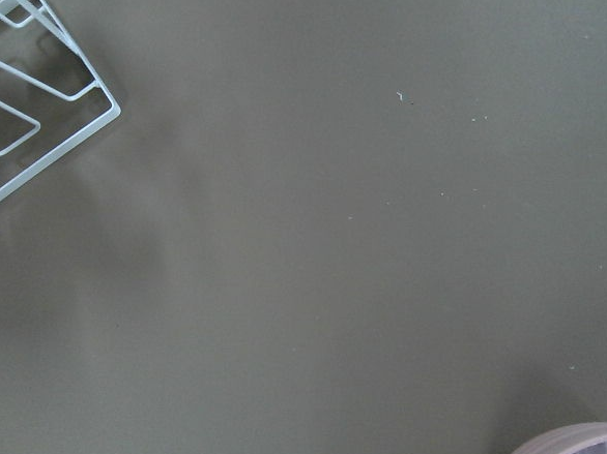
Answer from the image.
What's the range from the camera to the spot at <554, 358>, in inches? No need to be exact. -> About 14 in from the camera.
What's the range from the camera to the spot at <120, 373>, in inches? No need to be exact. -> About 14 in from the camera.
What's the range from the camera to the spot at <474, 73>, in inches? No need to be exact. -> About 15 in from the camera.
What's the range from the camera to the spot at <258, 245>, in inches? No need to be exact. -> About 15 in from the camera.
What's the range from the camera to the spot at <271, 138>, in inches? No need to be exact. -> About 15 in from the camera.
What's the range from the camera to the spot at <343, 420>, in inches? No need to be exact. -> About 14 in from the camera.
